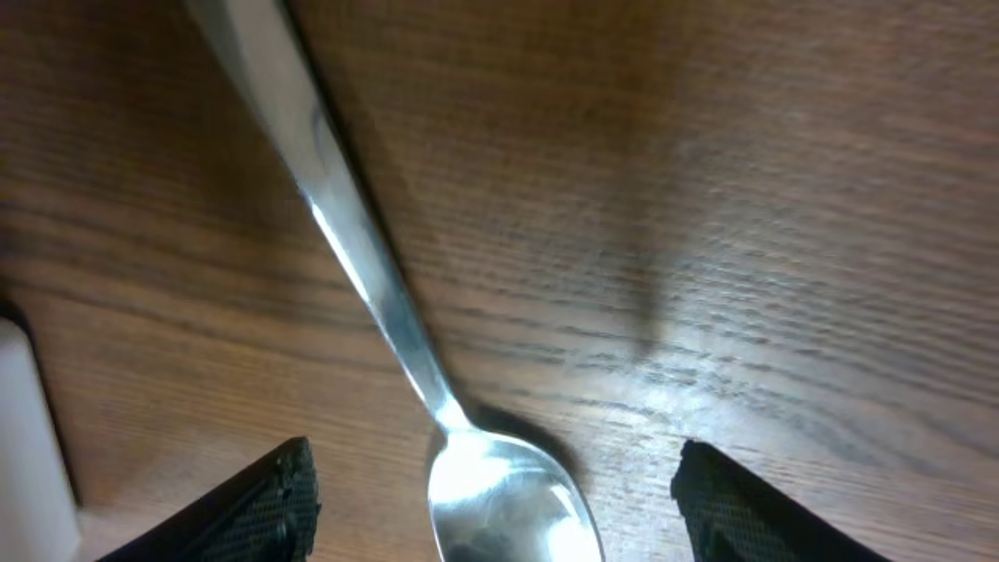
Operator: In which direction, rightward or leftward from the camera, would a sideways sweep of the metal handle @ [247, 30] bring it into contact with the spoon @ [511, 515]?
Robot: Rightward
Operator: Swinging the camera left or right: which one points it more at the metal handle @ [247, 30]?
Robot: Left
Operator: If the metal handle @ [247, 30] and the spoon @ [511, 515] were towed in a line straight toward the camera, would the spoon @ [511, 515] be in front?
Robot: No
